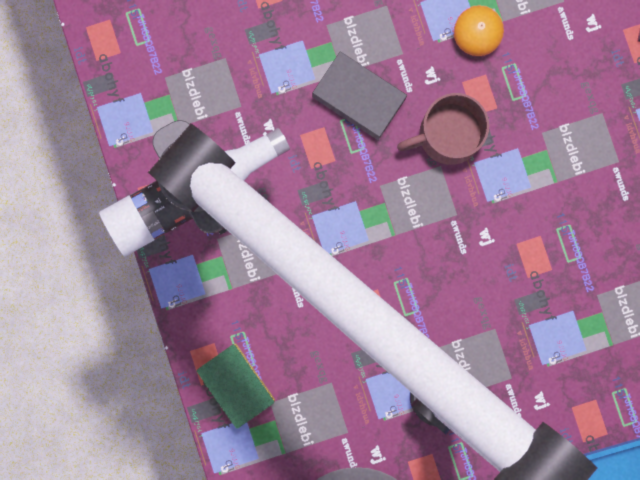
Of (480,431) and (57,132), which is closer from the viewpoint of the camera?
(480,431)

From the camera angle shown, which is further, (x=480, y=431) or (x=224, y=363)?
(x=224, y=363)

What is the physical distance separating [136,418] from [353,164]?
2.919 feet

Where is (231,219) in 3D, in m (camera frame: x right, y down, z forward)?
(-0.081, -0.019, 1.208)

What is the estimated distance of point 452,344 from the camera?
1769 millimetres

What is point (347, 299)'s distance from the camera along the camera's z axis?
1.15 metres

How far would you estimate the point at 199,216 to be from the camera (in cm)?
137.6

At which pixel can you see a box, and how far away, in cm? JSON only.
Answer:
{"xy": [359, 95], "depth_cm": 175.2}

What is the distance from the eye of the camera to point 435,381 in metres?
1.10

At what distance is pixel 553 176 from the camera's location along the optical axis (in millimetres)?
1782

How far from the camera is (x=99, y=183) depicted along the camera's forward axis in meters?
2.48

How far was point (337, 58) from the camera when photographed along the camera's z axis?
1755mm

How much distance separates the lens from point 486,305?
1772 mm

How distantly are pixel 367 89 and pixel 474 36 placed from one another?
15.7cm

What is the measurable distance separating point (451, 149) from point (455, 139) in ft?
0.05

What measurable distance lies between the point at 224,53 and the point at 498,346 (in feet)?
1.78

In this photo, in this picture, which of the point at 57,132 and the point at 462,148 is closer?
the point at 462,148

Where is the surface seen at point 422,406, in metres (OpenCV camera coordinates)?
(0.128, 0.208, 1.645)
